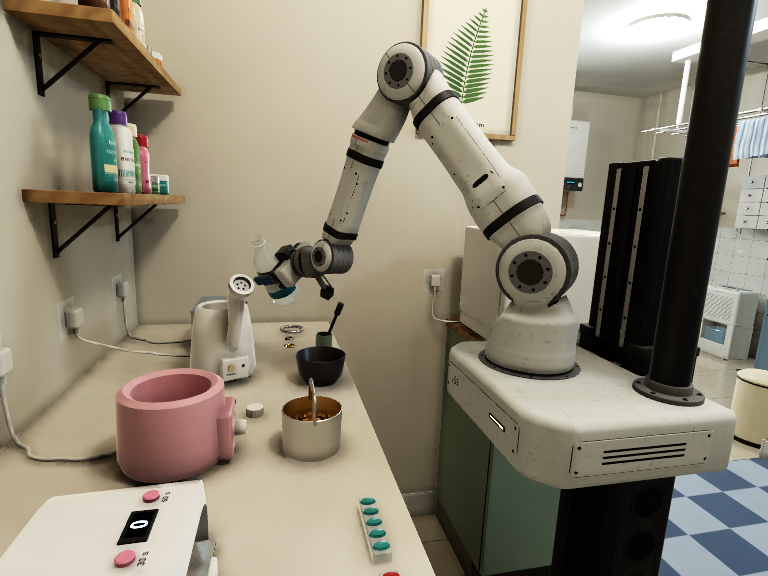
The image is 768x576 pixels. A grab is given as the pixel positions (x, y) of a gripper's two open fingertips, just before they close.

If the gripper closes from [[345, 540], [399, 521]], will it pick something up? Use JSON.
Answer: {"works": true}

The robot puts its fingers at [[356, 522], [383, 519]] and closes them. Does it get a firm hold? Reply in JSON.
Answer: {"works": true}

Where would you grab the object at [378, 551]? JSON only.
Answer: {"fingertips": [[355, 533], [390, 528]]}

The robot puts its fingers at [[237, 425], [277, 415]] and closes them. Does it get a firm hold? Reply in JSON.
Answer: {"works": false, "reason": "misses"}

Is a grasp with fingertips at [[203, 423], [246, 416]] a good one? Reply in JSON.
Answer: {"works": false, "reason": "finger_hits_object"}

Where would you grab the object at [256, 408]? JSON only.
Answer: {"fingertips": [[233, 417], [273, 409]]}

